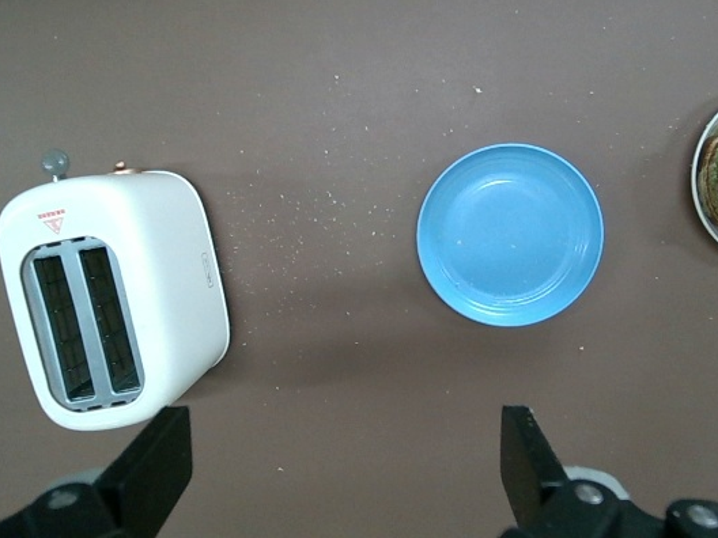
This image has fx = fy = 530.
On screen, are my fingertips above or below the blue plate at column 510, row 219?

Below.

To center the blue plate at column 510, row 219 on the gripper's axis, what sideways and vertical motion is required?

151 mm to the right / 24 mm up.

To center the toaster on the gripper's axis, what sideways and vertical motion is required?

218 mm to the left / 6 mm up.

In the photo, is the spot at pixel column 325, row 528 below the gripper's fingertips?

Yes.

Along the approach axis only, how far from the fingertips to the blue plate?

Approximately 418 mm.

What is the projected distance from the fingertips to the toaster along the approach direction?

Approximately 277 mm.

